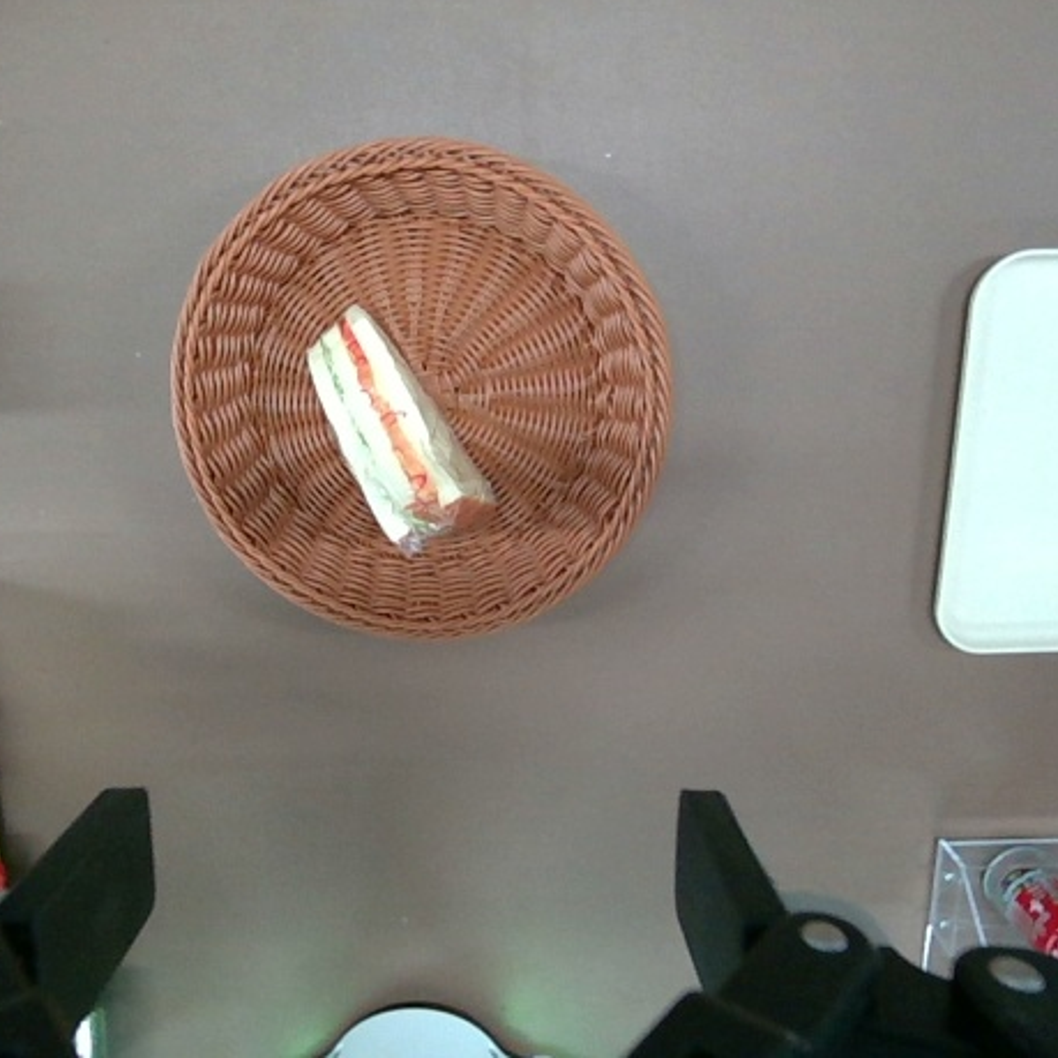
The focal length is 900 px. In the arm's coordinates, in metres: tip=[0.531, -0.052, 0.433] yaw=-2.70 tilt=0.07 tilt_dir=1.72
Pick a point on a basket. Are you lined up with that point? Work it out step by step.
Basket: pixel (505, 291)
Spot straight below the gripper: (475, 463)
Error right in the image: about 0.018 m
Error up in the image: about 0.094 m
Image right, in the arm's axes = (cos(yaw), sin(yaw)) = (cos(-2.70), sin(-2.70)) = (-0.904, -0.427)
Image up, in the arm's axes = (-sin(yaw), cos(yaw)) = (0.427, -0.904)
Move = error right * image right + error up * image up = 0.018 * (-0.904, -0.427) + 0.094 * (0.427, -0.904) = (0.024, -0.093) m
Goal = tip + move = (0.531, -0.052) + (0.024, -0.093) = (0.555, -0.145) m
Distance to move = sqrt(0.024^2 + (-0.093)^2) = 0.096 m
Lined up (within 0.02 m)? 0.096 >= 0.02, so no
